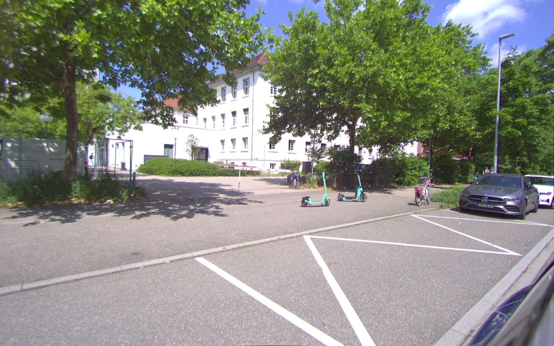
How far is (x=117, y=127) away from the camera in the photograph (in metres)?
21.7

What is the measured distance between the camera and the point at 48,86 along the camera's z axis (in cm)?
1127

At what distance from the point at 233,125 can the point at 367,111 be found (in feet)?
78.3

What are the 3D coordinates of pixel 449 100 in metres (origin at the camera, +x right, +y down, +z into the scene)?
(13.39, -5.04, 21.76)

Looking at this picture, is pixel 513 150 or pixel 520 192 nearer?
pixel 520 192

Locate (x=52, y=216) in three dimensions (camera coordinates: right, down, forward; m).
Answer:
(-4.83, 0.99, 6.27)

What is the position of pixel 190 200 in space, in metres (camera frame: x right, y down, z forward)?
(-2.71, 0.98, 9.37)

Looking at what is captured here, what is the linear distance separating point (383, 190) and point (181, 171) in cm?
1520

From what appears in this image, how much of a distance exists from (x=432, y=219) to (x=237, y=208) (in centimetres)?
572

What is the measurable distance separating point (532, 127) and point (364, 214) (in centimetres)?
1331

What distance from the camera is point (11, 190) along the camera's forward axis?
297 inches

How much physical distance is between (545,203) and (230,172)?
809 inches

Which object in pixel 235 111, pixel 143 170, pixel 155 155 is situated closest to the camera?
pixel 143 170

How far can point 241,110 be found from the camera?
33186 millimetres

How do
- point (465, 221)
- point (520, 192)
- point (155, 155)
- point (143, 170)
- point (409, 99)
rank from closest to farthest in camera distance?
point (465, 221) < point (520, 192) < point (409, 99) < point (143, 170) < point (155, 155)

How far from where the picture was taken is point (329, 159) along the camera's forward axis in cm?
1699

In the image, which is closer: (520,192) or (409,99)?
(520,192)

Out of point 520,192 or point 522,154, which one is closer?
point 520,192

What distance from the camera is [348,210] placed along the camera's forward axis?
8934 mm

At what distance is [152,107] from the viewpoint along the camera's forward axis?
41.3ft

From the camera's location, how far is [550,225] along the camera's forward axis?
8241mm

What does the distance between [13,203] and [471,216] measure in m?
13.0

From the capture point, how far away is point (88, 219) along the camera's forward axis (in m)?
6.22
